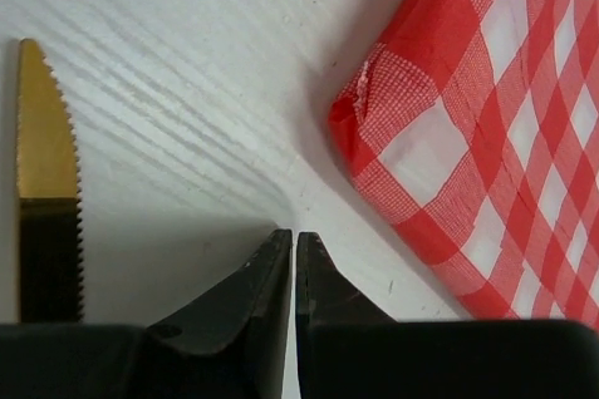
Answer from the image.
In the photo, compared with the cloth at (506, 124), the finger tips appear lower.
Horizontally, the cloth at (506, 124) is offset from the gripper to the right.
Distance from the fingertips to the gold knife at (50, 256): 6.8 centimetres.
